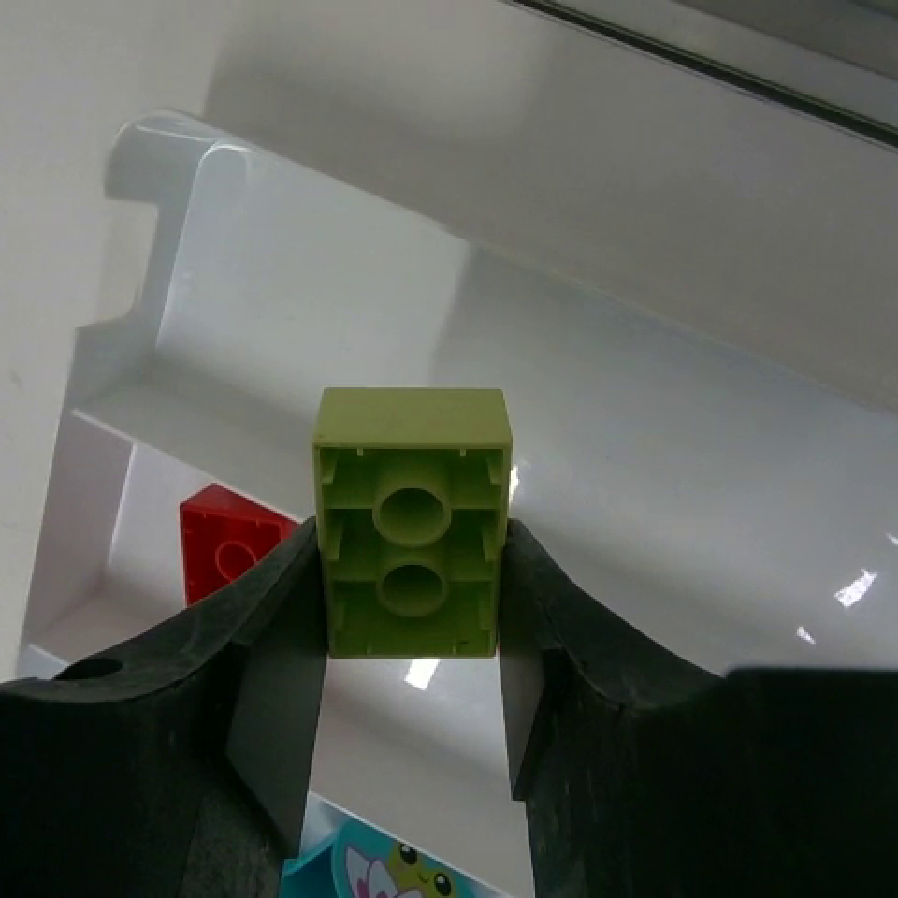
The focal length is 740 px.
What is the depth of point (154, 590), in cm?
23.9
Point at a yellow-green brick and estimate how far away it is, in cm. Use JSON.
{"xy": [412, 463], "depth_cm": 12.1}
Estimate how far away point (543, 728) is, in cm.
8.0
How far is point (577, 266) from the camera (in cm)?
17.8
